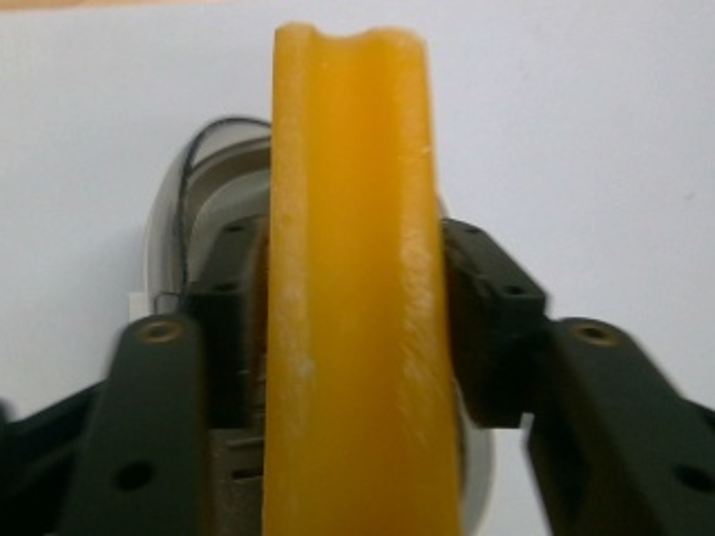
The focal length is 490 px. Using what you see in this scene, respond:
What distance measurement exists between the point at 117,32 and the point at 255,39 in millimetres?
54

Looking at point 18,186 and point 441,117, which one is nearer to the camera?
point 18,186

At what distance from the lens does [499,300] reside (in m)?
0.08

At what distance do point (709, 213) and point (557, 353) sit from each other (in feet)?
0.76

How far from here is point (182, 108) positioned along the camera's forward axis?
0.600 feet

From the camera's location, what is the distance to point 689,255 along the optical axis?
0.24m

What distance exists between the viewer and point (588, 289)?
21.8 centimetres

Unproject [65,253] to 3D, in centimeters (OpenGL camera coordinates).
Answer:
(-9.9, 0.5, -15.6)

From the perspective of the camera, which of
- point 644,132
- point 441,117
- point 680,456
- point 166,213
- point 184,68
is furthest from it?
point 644,132

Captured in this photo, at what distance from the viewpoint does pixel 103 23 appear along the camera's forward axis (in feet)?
0.59

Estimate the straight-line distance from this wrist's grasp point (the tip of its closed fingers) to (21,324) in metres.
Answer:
0.11

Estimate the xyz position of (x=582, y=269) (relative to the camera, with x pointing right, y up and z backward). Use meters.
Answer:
(0.097, 0.000, -0.219)

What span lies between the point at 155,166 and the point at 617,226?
0.664 feet

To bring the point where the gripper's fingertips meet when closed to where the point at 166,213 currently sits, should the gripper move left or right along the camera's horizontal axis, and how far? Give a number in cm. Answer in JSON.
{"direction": "left", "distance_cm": 4.6}

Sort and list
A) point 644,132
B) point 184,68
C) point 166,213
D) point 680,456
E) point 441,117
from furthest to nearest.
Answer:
1. point 644,132
2. point 441,117
3. point 184,68
4. point 166,213
5. point 680,456

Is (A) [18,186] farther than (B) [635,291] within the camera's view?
No

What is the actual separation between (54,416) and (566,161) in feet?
0.75

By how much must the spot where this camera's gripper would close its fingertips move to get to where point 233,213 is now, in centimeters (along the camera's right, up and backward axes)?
(-3.0, 1.1, -2.6)

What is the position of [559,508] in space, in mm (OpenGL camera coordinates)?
(28, -33, -69)

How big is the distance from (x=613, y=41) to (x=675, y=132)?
57mm

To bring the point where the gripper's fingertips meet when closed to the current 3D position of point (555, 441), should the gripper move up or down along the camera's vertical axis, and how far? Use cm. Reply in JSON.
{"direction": "down", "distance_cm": 3.0}

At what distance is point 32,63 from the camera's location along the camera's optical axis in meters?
0.17

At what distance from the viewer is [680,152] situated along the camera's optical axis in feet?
0.84

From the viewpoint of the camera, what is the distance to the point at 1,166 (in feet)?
0.51

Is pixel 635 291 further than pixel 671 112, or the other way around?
pixel 671 112

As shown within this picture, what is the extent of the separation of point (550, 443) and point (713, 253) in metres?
0.23

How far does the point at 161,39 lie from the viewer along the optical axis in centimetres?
18.7
